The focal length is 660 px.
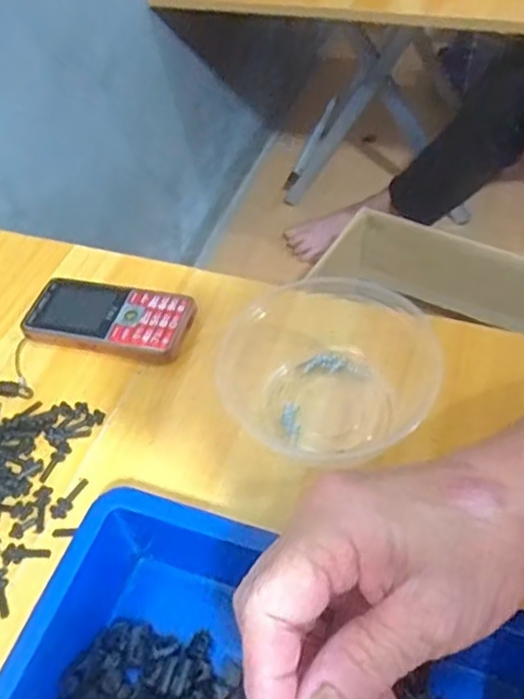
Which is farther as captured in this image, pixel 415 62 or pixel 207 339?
pixel 415 62

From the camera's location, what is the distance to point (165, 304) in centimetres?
51.3

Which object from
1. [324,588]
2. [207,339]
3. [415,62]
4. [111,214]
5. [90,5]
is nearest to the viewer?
[324,588]

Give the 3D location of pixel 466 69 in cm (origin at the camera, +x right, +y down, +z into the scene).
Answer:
(43.3, -59.3, 134.3)

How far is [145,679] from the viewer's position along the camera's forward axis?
35.8 centimetres

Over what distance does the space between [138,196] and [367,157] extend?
0.602 metres

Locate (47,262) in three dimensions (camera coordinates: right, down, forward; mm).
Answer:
(-186, -76, 575)

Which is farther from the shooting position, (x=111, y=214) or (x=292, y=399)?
(x=111, y=214)

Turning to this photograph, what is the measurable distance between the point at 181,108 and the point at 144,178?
0.533ft

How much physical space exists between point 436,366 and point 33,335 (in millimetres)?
305

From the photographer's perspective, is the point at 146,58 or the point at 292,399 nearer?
the point at 292,399

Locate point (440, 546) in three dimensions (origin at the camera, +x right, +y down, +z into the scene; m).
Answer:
(0.062, 0.067, 0.233)

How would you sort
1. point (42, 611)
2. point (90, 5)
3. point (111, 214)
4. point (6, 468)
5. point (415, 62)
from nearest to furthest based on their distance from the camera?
point (42, 611) < point (6, 468) < point (90, 5) < point (111, 214) < point (415, 62)

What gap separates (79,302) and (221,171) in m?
0.837

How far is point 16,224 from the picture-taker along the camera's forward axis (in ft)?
2.592

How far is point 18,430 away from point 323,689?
0.306m

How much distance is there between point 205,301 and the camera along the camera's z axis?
523 mm

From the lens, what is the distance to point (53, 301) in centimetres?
52.8

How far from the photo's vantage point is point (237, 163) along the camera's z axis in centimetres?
134.2

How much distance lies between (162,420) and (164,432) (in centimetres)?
1.1

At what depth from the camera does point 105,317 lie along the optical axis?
51.3cm

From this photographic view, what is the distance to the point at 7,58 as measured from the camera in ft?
2.371

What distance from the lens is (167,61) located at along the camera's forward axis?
3.411 ft
